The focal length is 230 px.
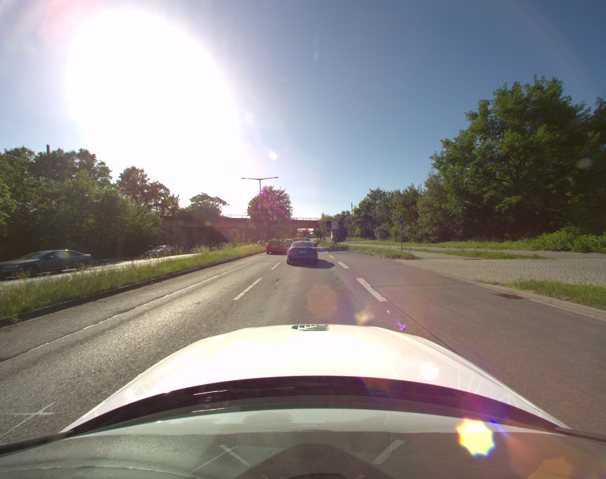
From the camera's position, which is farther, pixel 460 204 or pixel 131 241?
pixel 131 241

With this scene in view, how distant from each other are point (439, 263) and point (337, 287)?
711 centimetres

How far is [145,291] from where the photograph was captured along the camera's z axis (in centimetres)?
718

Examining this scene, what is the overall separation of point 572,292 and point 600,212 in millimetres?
15038

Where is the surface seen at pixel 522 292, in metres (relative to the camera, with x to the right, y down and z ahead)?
(5.40, 1.33, 5.69)

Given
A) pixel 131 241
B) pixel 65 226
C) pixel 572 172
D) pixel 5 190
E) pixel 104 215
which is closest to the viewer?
pixel 572 172

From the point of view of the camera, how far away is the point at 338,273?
996 cm

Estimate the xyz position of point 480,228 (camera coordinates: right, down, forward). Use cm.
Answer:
(1486, -84, 1949)

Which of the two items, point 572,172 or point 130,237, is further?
point 130,237

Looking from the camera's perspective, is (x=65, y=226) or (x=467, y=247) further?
(x=65, y=226)

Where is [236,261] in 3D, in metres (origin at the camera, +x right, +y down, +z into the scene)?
(-5.24, 1.70, 16.93)

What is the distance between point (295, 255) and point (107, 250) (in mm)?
29020

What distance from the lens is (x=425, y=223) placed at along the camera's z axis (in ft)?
82.5

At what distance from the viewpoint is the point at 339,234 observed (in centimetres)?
7065

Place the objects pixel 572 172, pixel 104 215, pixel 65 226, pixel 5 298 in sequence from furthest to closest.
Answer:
pixel 104 215, pixel 65 226, pixel 572 172, pixel 5 298

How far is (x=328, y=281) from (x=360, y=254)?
39.7 feet

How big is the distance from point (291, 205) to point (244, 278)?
3525 centimetres

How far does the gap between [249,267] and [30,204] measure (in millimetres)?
28835

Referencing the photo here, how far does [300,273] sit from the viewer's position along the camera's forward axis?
1007 centimetres

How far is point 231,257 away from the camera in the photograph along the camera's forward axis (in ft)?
56.5

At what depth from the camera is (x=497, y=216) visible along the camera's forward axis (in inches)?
777

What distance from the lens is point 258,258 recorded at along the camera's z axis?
63.0 feet

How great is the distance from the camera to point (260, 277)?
9.25 metres
